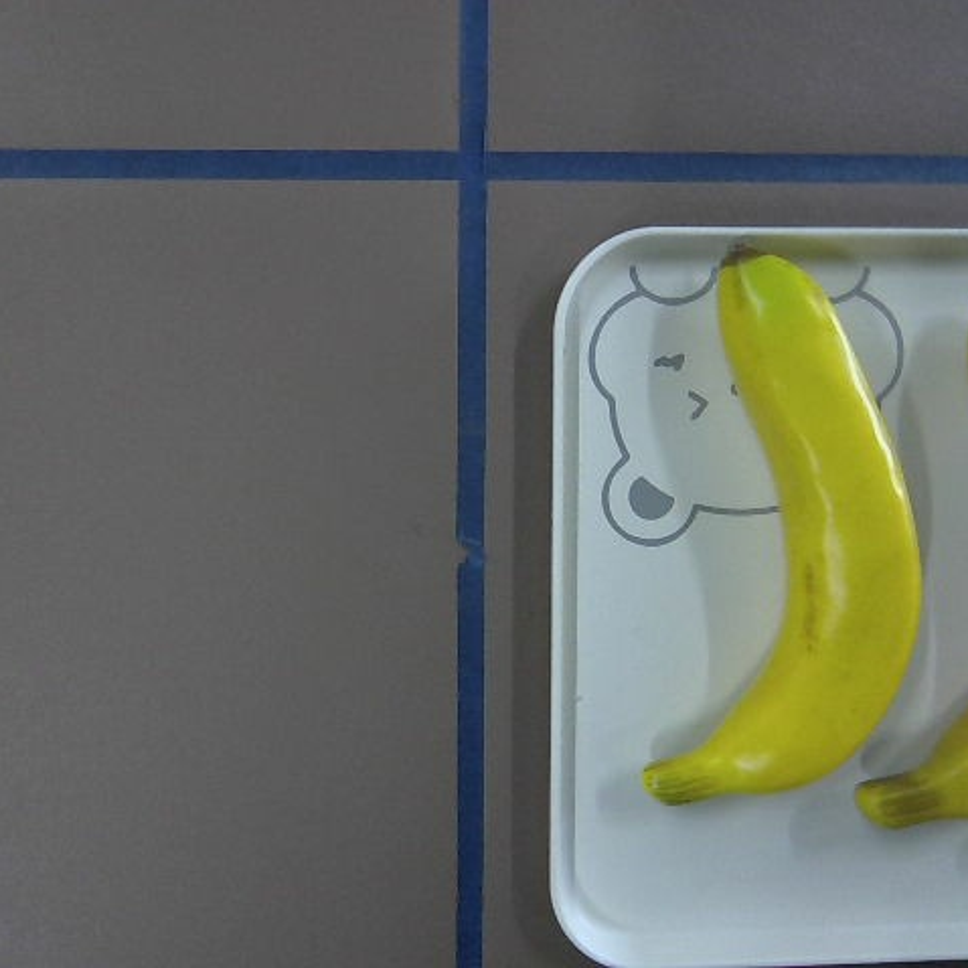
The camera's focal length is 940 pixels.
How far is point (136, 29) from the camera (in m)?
0.321
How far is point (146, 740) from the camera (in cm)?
34.1
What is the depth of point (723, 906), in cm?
35.0
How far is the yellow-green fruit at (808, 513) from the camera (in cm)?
31.8
